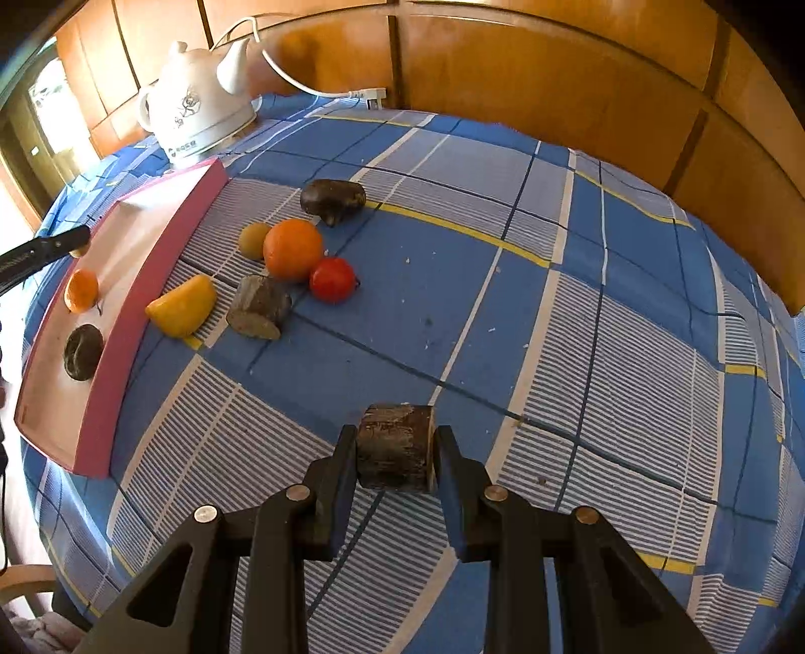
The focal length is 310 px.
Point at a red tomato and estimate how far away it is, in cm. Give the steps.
Pixel: (333, 280)
Edges: (318, 299), (347, 263)
Apparent size = √((347 - 318)² + (299 - 263)²) = 46 px
Actual size ≈ 2.6 cm
Distance = focal length · actual size / apparent size = 310 · 2.6 / 46 = 17.5 cm
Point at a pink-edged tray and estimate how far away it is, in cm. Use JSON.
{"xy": [138, 257], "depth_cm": 21.1}
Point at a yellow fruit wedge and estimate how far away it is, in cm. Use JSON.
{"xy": [182, 310], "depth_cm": 15.6}
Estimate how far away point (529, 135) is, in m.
0.302
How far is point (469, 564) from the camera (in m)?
0.111
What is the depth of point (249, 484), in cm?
13.0
